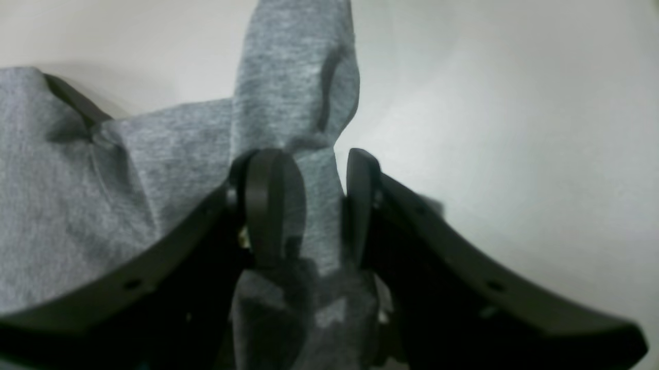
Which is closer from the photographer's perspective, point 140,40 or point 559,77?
point 559,77

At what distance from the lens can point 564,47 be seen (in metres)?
0.114

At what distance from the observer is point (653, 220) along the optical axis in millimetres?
103

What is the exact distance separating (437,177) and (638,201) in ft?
0.239

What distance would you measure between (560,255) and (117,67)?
23.8 cm

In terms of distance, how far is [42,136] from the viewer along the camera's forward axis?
0.143 meters

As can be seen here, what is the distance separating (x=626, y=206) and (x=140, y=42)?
0.242m

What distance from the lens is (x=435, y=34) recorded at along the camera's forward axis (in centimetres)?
12.5

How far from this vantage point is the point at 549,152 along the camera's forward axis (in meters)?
0.112

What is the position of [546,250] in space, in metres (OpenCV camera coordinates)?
(0.086, 0.026, 0.111)

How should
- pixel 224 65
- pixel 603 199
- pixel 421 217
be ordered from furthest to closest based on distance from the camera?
pixel 224 65
pixel 603 199
pixel 421 217

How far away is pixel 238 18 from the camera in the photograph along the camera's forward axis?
5.82 inches

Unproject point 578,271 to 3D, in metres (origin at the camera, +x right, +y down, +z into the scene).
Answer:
(0.098, 0.034, 0.110)

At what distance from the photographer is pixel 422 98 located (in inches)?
4.88

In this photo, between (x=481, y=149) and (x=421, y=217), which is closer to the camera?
(x=421, y=217)

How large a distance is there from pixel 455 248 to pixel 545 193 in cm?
7.6

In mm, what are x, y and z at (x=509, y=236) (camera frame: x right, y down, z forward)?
(73, 21, 114)

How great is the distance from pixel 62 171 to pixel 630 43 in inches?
10.11

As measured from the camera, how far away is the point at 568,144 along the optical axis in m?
0.111

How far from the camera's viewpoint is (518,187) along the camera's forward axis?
0.114 metres

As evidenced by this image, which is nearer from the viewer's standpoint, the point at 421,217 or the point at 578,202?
the point at 421,217

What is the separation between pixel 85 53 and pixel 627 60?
0.268 m

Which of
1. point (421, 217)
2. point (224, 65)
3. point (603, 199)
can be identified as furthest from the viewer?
point (224, 65)
